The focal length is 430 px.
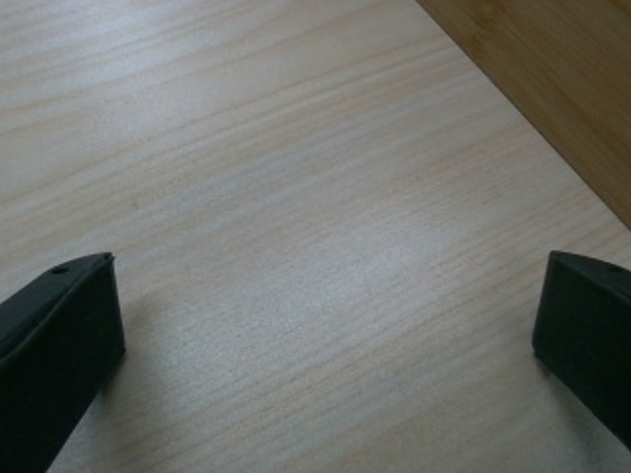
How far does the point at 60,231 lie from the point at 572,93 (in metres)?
0.140

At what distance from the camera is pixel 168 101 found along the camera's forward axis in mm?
131

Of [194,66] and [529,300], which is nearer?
[529,300]

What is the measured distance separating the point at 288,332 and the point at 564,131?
0.095m

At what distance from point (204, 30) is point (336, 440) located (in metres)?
0.134

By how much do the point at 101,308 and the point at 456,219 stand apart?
8.9cm

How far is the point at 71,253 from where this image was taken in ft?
0.348

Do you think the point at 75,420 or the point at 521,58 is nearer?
the point at 75,420

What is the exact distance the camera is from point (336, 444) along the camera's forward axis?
90mm

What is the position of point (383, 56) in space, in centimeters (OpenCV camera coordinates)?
(2.3, -6.0, 14.4)

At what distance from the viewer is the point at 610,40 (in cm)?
10.3

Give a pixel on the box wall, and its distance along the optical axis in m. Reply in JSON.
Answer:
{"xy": [612, 109], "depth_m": 0.109}

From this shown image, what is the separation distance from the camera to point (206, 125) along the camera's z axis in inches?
5.00

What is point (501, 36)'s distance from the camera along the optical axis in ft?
0.425

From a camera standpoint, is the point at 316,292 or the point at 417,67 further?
the point at 417,67

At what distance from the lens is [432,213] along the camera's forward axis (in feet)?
0.384

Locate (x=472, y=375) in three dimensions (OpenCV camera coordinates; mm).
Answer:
(35, 31, 98)

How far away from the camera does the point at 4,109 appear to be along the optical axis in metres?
0.126
